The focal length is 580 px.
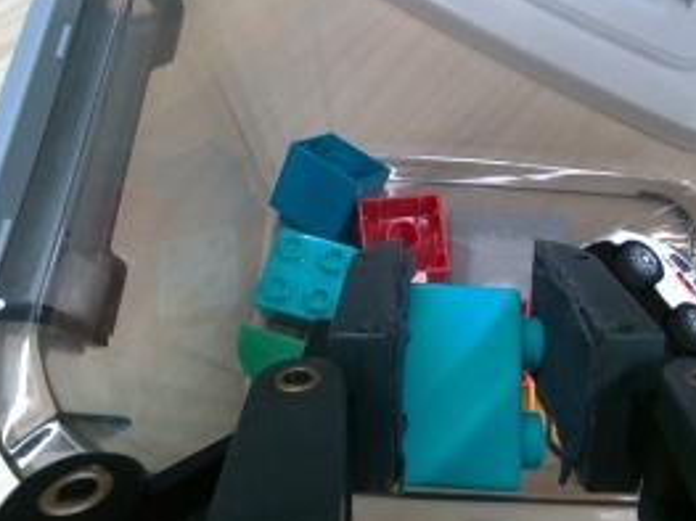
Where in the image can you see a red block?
[408, 231]

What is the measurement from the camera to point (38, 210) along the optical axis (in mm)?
115

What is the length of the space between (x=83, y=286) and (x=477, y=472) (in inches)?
3.20

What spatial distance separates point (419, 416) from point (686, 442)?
0.041 meters

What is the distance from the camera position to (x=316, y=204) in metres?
0.223

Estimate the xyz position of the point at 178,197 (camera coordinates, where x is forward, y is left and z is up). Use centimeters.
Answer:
(16.0, 4.4, 1.7)

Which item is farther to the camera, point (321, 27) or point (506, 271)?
point (321, 27)

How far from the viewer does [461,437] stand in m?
0.088

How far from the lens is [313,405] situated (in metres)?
0.069

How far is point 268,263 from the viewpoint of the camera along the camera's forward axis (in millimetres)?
218

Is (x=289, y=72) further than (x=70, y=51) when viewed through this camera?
Yes

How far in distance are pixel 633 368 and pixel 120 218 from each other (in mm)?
107

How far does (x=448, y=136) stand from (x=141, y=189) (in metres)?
0.160

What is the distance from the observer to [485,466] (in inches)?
3.39

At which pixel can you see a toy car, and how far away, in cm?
(670, 294), 18.5 cm

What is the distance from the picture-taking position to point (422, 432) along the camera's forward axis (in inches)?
3.53

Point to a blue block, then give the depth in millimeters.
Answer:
[326,183], 219 millimeters

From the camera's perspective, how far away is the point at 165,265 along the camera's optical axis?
5.99 inches

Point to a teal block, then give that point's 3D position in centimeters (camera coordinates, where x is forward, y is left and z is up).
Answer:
[461,382], at (9.2, -1.9, -2.0)

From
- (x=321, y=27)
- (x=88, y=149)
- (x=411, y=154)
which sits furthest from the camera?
(x=321, y=27)

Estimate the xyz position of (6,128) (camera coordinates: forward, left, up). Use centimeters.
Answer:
(13.7, 7.5, 2.9)
